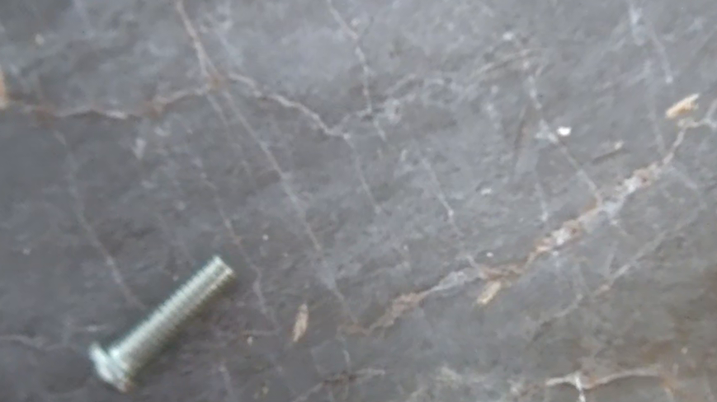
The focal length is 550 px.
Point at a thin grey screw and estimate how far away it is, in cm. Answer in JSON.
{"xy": [116, 360], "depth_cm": 8.5}
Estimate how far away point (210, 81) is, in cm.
8.4
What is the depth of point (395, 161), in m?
0.091
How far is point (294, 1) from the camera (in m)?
0.085
